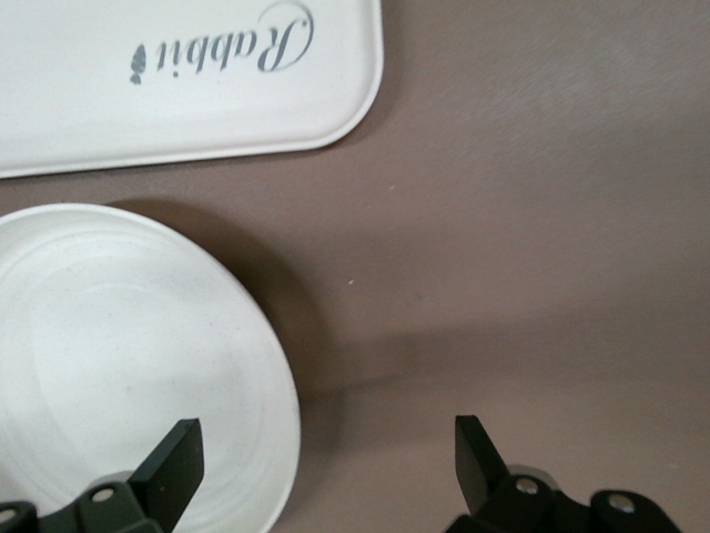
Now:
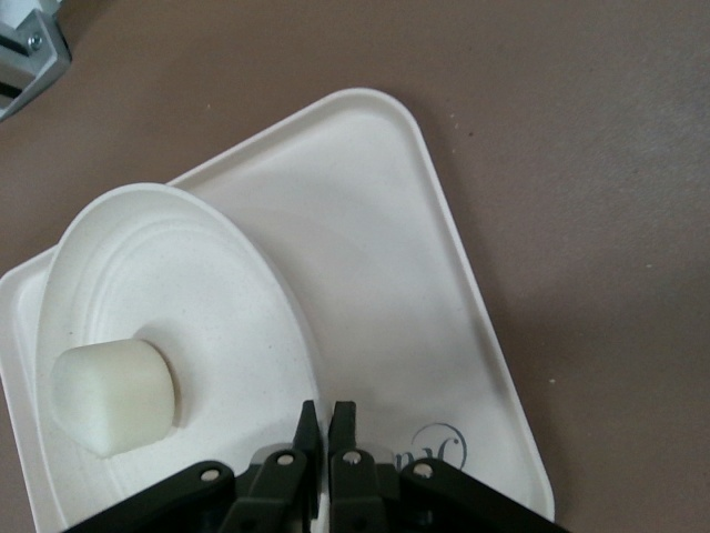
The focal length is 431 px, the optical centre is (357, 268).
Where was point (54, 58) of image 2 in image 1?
out of view
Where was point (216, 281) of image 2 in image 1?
out of view
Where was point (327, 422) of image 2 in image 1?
on the gripper
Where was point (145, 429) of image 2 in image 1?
out of view
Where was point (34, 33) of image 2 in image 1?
out of view
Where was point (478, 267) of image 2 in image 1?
out of view
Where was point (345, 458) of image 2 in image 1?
on the gripper
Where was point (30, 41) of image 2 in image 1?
out of view
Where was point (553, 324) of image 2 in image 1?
out of view
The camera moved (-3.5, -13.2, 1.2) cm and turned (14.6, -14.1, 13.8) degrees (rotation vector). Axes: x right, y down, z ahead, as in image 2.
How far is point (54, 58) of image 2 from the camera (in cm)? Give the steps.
Match in image 1: out of view, so can't triangulate
Depth by eye ≈ 26.6 cm
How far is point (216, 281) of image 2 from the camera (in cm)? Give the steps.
Match in image 1: out of view, so can't triangulate
Depth by eye ≈ 18.7 cm
